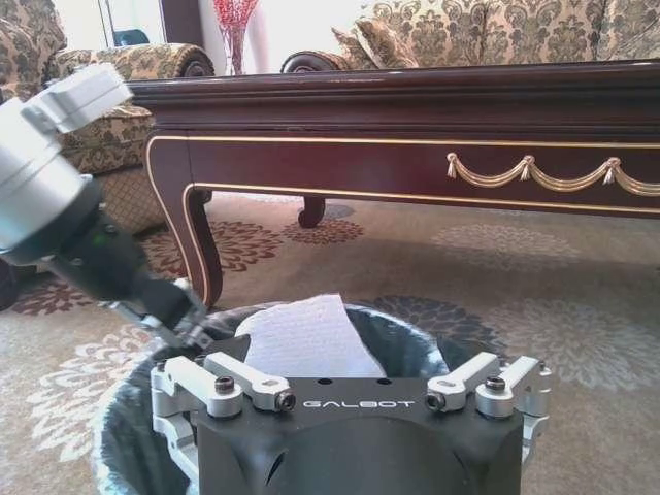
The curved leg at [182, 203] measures 8.1 cm across.
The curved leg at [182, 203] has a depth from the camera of 85.1 cm.
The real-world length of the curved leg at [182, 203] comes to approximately 37.0 cm.
